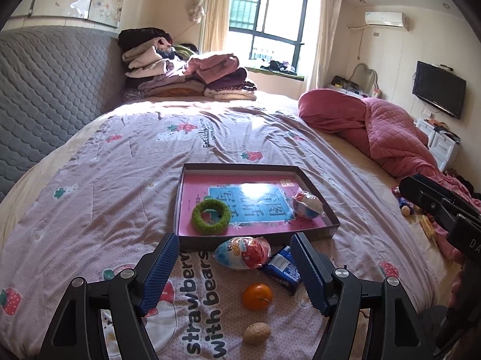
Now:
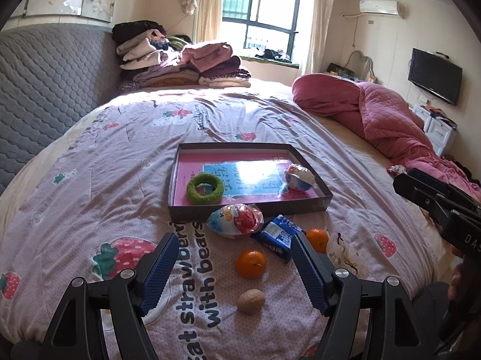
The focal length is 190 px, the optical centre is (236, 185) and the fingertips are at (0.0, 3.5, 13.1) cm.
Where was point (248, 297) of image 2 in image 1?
[254, 330]
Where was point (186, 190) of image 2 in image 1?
[191, 217]
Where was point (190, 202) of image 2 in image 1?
[195, 230]
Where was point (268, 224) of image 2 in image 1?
[275, 256]
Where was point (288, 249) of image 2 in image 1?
[294, 283]
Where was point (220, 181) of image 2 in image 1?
[227, 207]
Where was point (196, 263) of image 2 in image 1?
[203, 295]
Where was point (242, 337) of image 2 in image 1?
out of view
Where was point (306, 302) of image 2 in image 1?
[309, 333]
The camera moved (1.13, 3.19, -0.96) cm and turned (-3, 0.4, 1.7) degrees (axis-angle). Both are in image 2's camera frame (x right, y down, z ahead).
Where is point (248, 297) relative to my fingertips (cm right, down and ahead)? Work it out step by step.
In image 1: (254, 330)
Lens distortion: too large to triangulate
Depth ≈ 19.0 cm
Right of the camera ≈ 1.3 cm
Down from the camera ≈ 12.9 cm
From the fingertips = (right, down, depth) − fingertips = (1.3, 12.9, 19.0) − (0.0, 3.5, 13.1) = (1.3, 9.4, 5.9) cm
Would the fingertips close on that exact spot? no
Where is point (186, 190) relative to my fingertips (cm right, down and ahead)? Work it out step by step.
In image 1: (191, 217)
Lens distortion: small
Without the rotation = (191, 217) rotated by (3, -0.4, -1.7) degrees = (191, 208)
Shift in y = 208 − 190 = 18 px
Pixels from centre = 208 − 185 = 23 px
Depth = (focal length × move down − pixels from centre × move ahead) ÷ shift = (190 × 3.19 − 23 × (-0.96)) ÷ 18 = (606.1 − (-22.08)) ÷ 18 = 628.18 ÷ 18 = 34.9 cm
Right of the camera ≈ -9.5 cm
Down from the camera ≈ 1.0 cm
From the fingertips = (right, down, depth) − fingertips = (-9.5, 1.0, 34.9) − (0.0, 3.5, 13.1) = (-9.5, -2.5, 21.8) cm
Would the fingertips close on that exact spot? no
